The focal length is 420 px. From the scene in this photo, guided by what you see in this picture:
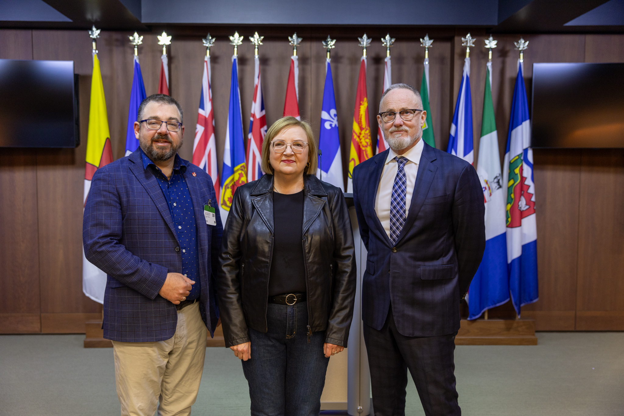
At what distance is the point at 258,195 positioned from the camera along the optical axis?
1.69 metres

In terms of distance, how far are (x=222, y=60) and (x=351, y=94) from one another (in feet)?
4.14

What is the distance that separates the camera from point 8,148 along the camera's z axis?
3.94 metres

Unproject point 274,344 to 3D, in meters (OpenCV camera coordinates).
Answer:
(-0.15, 0.54, 1.66)

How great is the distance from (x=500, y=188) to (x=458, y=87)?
3.31ft

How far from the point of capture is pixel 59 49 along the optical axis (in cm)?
390

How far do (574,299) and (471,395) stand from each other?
6.53 ft

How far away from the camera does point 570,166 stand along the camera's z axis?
405 centimetres

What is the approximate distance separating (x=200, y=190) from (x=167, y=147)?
0.25 m

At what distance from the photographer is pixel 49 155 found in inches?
156

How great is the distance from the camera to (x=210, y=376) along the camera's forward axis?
10.3 feet

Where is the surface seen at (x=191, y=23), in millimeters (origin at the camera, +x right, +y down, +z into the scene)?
(-1073, -1644, 3707)

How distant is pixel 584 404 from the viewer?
272 centimetres

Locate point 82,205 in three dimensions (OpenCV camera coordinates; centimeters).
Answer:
(-220, -2, 398)

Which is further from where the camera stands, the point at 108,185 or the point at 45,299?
the point at 45,299

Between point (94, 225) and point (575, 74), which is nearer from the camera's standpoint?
point (94, 225)

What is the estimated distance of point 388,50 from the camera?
384 centimetres

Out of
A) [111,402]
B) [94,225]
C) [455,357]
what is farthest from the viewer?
[455,357]

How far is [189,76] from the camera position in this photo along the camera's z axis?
3.95 m

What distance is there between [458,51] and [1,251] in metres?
4.71

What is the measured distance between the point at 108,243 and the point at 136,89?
2.52 metres

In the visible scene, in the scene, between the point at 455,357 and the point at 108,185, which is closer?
the point at 108,185

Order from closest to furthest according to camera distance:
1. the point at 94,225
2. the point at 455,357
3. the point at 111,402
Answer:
the point at 94,225, the point at 111,402, the point at 455,357
